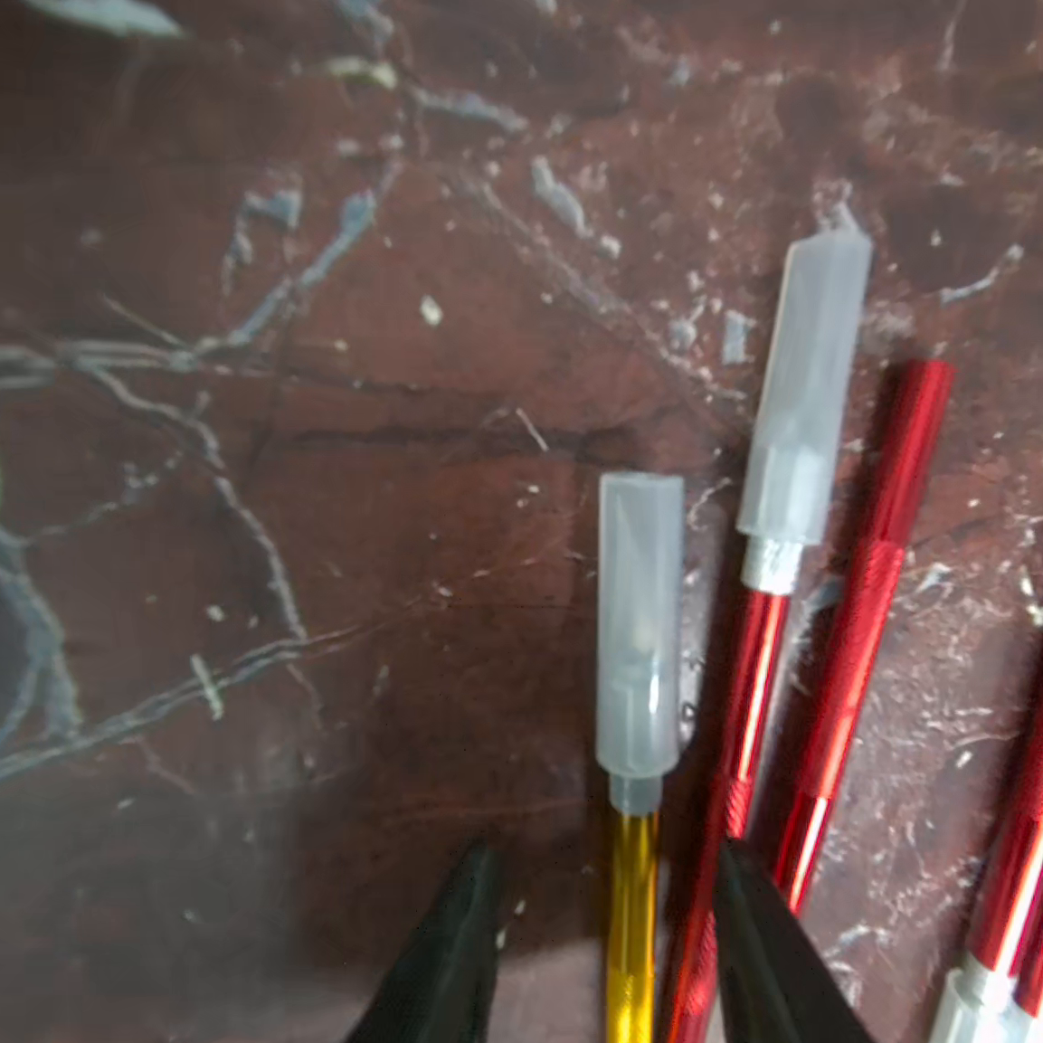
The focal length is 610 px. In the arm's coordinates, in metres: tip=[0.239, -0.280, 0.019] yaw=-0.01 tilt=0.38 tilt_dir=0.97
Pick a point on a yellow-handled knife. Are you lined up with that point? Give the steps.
Yellow-handled knife: pixel (630, 921)
Going straight down, the gripper lands at: (592, 842)
Gap right in the image: about 0.005 m
Gap up in the image: about -0.009 m
Image right, in the arm's axes = (cos(yaw), sin(yaw)) = (cos(-0.01), sin(-0.01)) = (1.000, -0.010)
Image up, in the arm's axes = (-sin(yaw), cos(yaw)) = (0.010, 1.000)
Move = gap right * image right + gap up * image up = 0.005 * (1.000, -0.010) + (-0.009) * (0.010, 1.000) = (0.005, -0.009) m
New position = tip + move = (0.239, -0.280) + (0.005, -0.009) = (0.244, -0.289) m
Distance to move = sqrt(0.005^2 + (-0.009)^2) = 0.010 m
Lined up (within 0.02 m)? 0.010 < 0.02, so yes
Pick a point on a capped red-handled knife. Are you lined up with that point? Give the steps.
Capped red-handled knife: pixel (755, 687)
Going straight down, the gripper lands at: (592, 842)
Gap right in the image: about 0.025 m
Gap up in the image: about 0.026 m
Image right, in the arm's axes = (cos(yaw), sin(yaw)) = (cos(-0.01), sin(-0.01)) = (1.000, -0.010)
Image up, in the arm's axes = (-sin(yaw), cos(yaw)) = (0.010, 1.000)
Move = gap right * image right + gap up * image up = 0.025 * (1.000, -0.010) + 0.026 * (0.010, 1.000) = (0.025, 0.026) m
New position = tip + move = (0.239, -0.280) + (0.025, 0.026) = (0.264, -0.254) m
Distance to move = sqrt(0.025^2 + 0.026^2) = 0.036 m
Lined up (within 0.02 m)? 0.036 >= 0.02, so no
